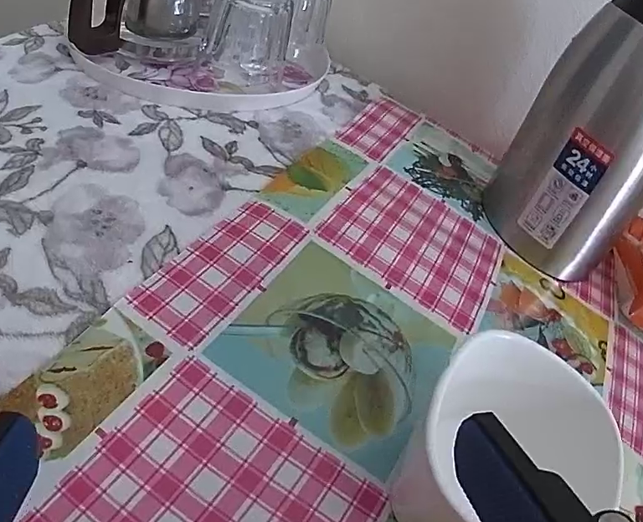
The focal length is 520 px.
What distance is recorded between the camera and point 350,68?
0.57 metres

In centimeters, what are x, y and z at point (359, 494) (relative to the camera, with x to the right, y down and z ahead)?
(2.1, 11.0, 22.5)

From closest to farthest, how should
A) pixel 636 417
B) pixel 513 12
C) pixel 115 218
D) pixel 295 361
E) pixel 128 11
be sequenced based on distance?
1. pixel 295 361
2. pixel 115 218
3. pixel 636 417
4. pixel 128 11
5. pixel 513 12

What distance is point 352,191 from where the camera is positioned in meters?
0.39

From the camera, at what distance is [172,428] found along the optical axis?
0.22m

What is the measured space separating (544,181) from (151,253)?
0.959 ft

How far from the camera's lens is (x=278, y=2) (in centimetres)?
39.2

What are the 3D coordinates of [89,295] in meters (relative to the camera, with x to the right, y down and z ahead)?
(-0.122, 0.018, 0.252)

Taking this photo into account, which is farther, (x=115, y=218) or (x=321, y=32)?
(x=321, y=32)

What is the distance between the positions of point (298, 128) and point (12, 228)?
25.1cm

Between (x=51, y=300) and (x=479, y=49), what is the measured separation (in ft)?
1.53

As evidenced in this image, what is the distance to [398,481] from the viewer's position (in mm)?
216

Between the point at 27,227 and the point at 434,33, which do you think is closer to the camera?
the point at 27,227

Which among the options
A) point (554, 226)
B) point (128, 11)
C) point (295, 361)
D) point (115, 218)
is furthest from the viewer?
point (128, 11)

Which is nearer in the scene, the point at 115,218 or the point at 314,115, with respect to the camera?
the point at 115,218

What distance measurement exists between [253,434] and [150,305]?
0.09m

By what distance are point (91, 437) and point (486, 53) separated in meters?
0.50

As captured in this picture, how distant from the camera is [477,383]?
249mm

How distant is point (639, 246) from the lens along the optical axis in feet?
1.35

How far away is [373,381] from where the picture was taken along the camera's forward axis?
273mm

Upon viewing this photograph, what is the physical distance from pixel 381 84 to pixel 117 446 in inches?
19.00

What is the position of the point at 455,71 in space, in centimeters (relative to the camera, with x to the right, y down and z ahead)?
(14.8, -20.1, 51.4)

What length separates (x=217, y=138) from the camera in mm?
387
